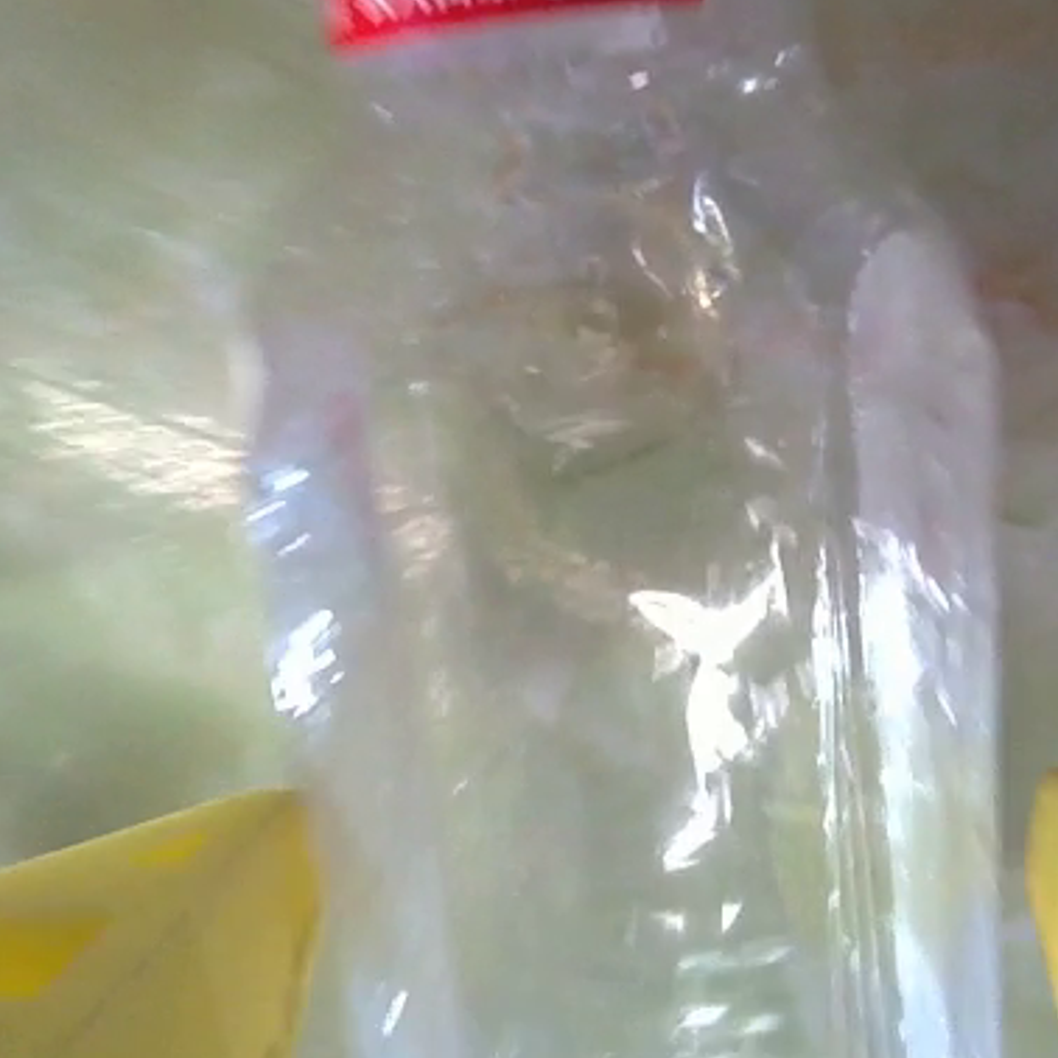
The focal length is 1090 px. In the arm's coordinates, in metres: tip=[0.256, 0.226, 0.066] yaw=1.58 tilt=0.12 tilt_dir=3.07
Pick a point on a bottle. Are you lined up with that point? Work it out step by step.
Bottle: pixel (622, 446)
Going straight down, the gripper lands at: (662, 552)
Offset right in the image ≈ -0.005 m
Offset up in the image ≈ 0.016 m
Image right, in the arm's axes = (cos(yaw), sin(yaw)) = (cos(1.58), sin(1.58)) = (-0.009, 1.000)
Image up, in the arm's axes = (-sin(yaw), cos(yaw)) = (-1.000, -0.009)
Move = offset right × image right + offset up × image up = -0.005 × (-0.009, 1.000) + 0.016 × (-1.000, -0.009) = (-0.016, -0.005) m
New position = tip + move = (0.256, 0.226) + (-0.016, -0.005) = (0.240, 0.221) m
Length of the move = √((-0.016)² + (-0.005)²) = 0.017 m
Lined up (within 0.02 m)? 0.017 < 0.02, so yes
